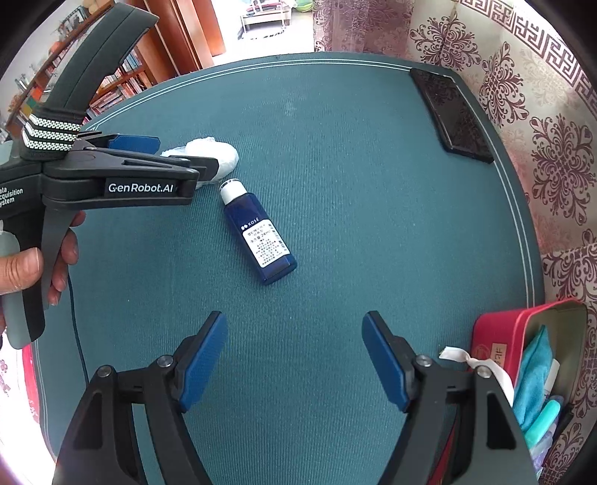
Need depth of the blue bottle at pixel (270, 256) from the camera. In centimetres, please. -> The blue bottle at pixel (270, 256) sits about 15.2 cm away.
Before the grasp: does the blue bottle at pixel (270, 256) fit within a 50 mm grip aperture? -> yes
